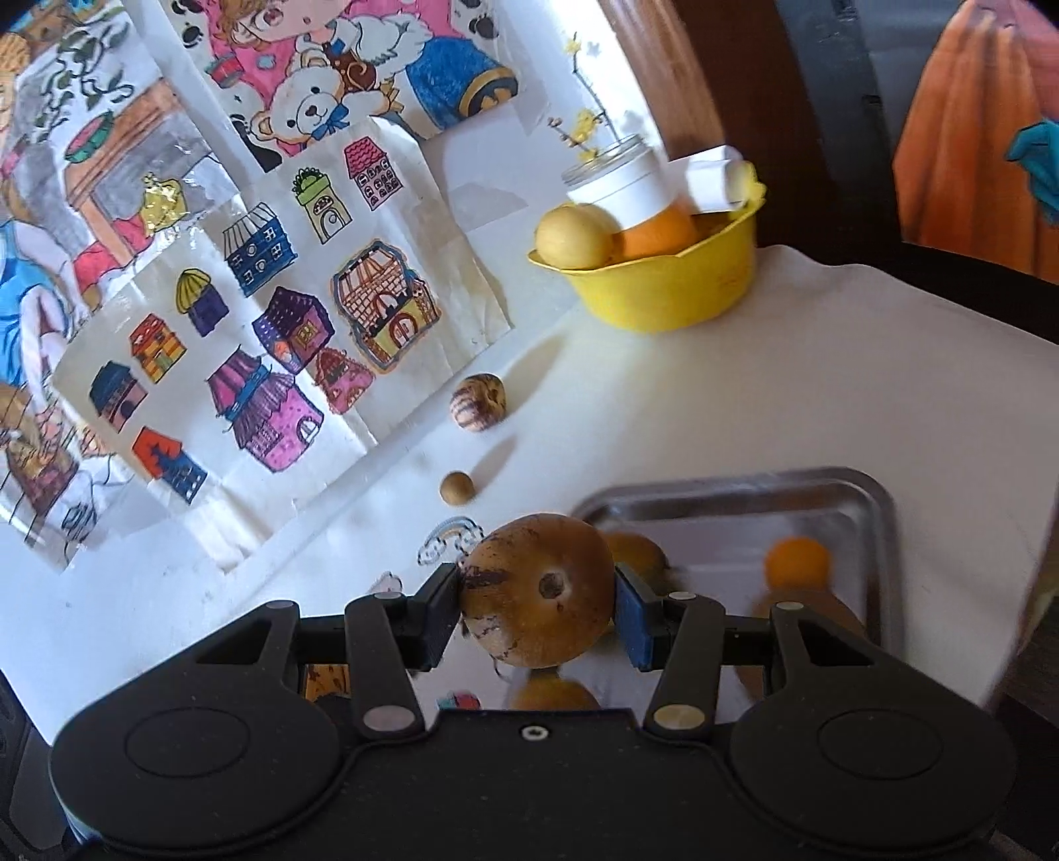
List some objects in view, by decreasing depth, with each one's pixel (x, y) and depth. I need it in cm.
1. small brown ball: [478, 404], 41.1 cm
2. yellow flower twig: [587, 121], 38.0 cm
3. small brown ball: [457, 489], 37.9 cm
4. colorful cartoon poster: [286, 332], 35.8 cm
5. yellow plastic bowl: [700, 283], 34.5 cm
6. yellow round fruit: [568, 237], 34.2 cm
7. white and orange jar: [627, 181], 33.2 cm
8. metal tray: [716, 536], 27.1 cm
9. orange fruit: [795, 561], 20.8 cm

